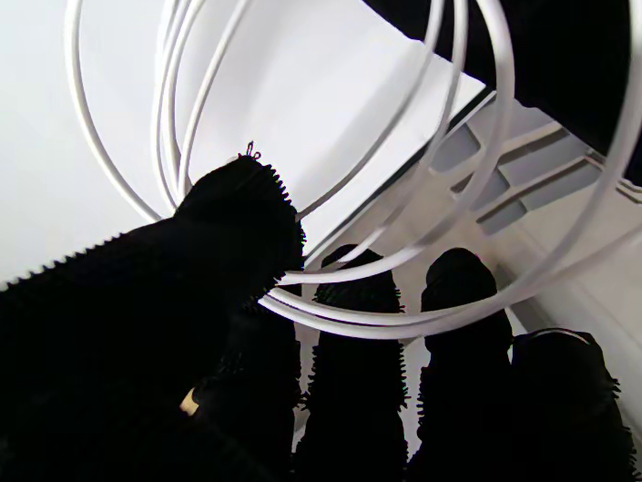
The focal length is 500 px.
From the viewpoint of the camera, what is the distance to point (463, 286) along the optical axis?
114 mm

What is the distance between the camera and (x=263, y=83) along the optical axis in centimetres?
140.2

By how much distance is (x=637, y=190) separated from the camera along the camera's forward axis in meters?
0.63

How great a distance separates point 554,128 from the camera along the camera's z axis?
0.82 m

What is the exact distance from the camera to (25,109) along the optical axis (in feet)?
4.05

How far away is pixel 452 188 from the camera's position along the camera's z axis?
88.1cm

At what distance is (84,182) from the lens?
4.398ft

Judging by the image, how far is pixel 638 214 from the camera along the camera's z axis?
611 mm

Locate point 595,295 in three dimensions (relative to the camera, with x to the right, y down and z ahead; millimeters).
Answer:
(335, 67, 588)

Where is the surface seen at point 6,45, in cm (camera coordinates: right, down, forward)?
(-70.9, -44.4, 115.3)

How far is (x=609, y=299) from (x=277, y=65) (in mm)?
1080

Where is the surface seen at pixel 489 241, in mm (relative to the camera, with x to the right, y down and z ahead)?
(275, 1, 794)

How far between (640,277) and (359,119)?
105.8 centimetres

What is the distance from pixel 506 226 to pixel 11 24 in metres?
1.14

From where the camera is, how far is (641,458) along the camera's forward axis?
0.46m
